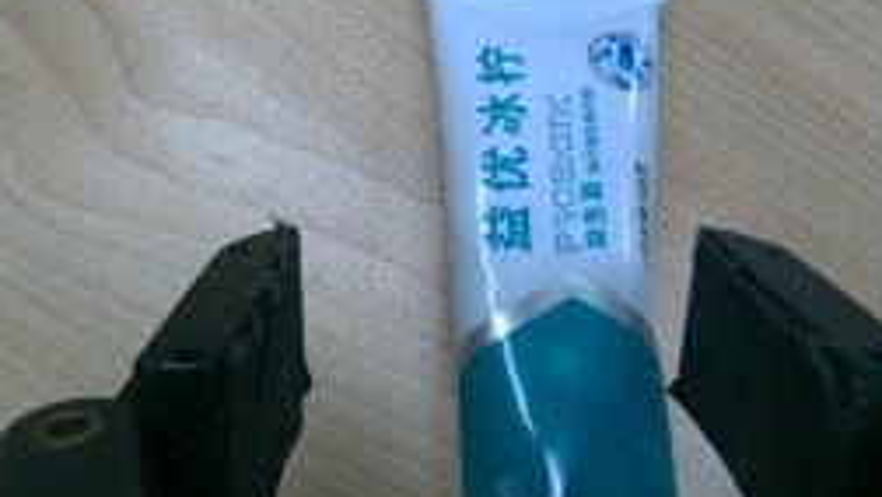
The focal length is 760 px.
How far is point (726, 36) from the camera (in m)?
0.15
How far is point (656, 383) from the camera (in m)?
0.12
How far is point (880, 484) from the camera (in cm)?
7.0
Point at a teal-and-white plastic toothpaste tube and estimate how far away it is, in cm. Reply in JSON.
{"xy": [544, 33], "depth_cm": 13.7}
